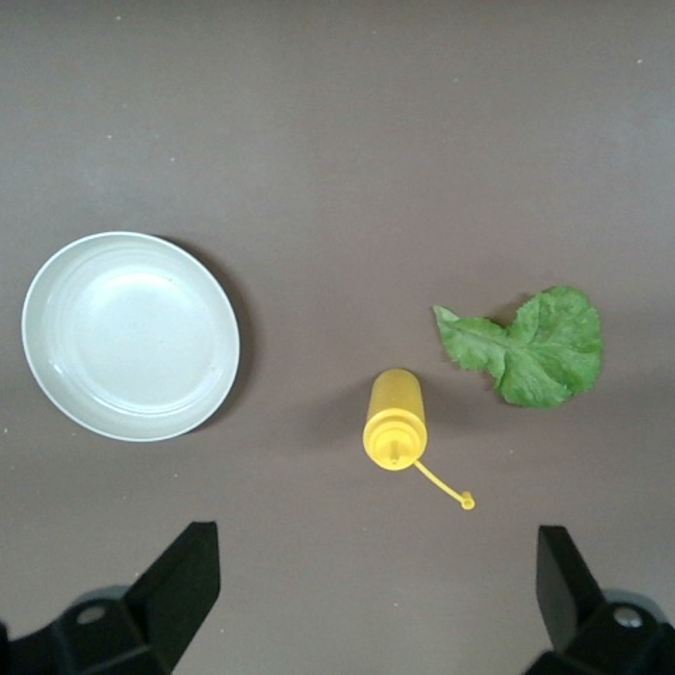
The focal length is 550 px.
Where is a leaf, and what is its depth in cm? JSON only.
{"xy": [544, 359], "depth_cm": 52.7}
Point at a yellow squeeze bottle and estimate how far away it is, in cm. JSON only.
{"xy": [394, 436], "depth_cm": 39.2}
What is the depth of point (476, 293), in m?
0.52
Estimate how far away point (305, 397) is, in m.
0.54
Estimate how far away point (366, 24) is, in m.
0.47
